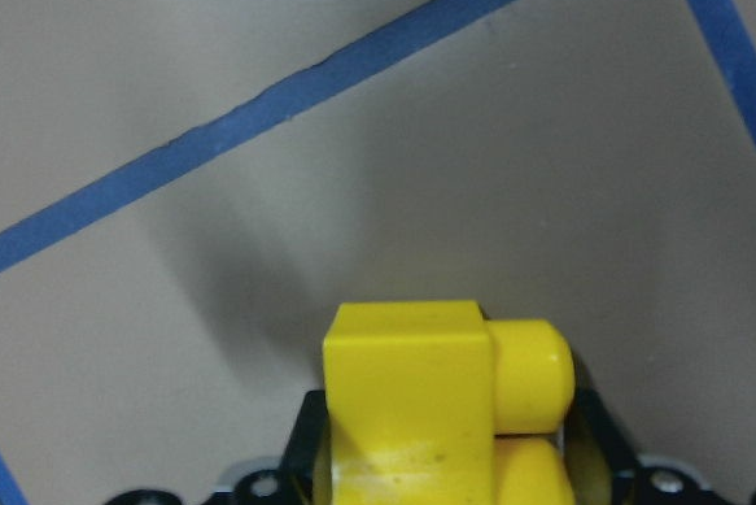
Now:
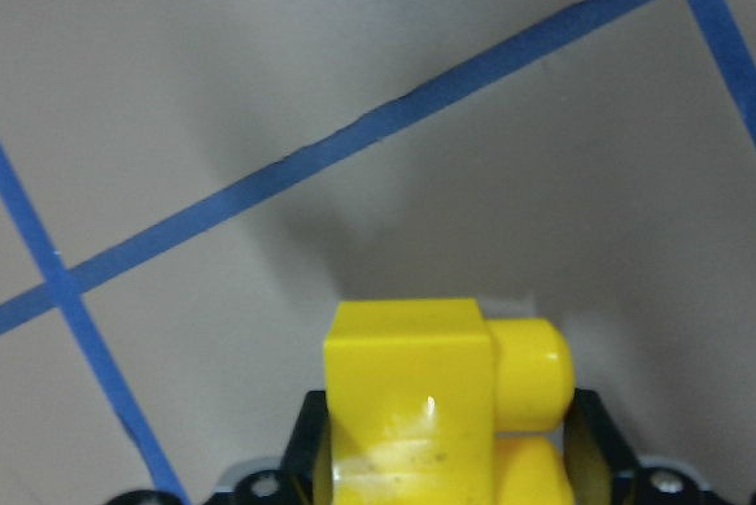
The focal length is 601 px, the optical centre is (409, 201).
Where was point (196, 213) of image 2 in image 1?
[64, 212]
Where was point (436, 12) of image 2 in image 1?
out of view
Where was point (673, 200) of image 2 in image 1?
[647, 190]
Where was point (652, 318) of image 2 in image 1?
[624, 334]
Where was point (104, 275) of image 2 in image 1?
out of view
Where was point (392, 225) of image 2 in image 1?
[307, 224]
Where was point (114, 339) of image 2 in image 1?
out of view
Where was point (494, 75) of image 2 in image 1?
[429, 38]
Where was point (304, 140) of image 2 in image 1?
[196, 120]
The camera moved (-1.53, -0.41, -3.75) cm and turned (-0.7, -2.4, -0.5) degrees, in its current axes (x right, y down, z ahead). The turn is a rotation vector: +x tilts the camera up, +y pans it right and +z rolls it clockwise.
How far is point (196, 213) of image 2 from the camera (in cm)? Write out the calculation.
In image 1: (64, 212)
Lens distortion: small
Corrected for the turn = (64, 212) rotated by (0.7, 2.4, 0.5) degrees = (97, 202)
Disparity in x = 97 − 196 = -99 px
Pixels from centre = 97 − 409 = -312 px
Depth = (focal length × move right − pixels from centre × move ahead) ÷ disparity = (601 × (-1.53) − (-312) × (-3.75)) ÷ (-99) = (-919.53 − 1170) ÷ (-99) = -2089.53 ÷ (-99) = 21.1 cm
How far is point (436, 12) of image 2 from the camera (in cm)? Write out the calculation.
In image 1: out of view, so can't triangulate
Depth ≈ 19.5 cm
